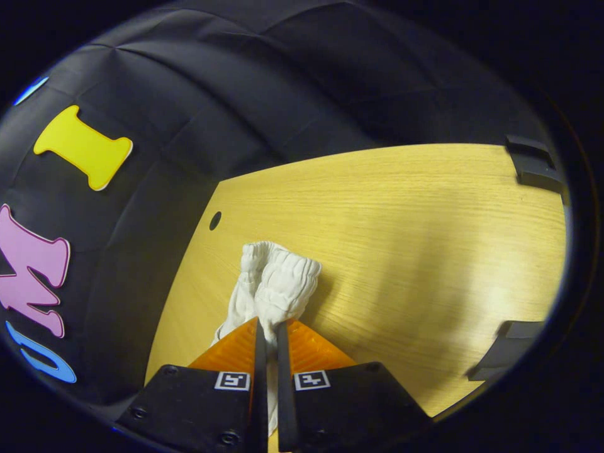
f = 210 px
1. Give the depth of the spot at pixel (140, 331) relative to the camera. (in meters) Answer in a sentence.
From the lens, the spot at pixel (140, 331) is about 0.401 meters away.
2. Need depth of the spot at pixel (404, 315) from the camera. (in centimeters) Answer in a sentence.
From the viewpoint of this photo, the spot at pixel (404, 315) is 12.4 centimeters away.
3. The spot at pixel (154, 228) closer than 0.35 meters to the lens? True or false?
False.
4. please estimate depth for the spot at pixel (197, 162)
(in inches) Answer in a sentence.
Seen from the camera, the spot at pixel (197, 162) lies at a depth of 21.9 inches.
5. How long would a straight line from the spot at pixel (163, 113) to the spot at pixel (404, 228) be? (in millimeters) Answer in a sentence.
The distance from the spot at pixel (163, 113) to the spot at pixel (404, 228) is 671 millimeters.
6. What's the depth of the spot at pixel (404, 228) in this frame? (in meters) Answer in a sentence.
Measured from the camera, the spot at pixel (404, 228) is 0.161 meters away.
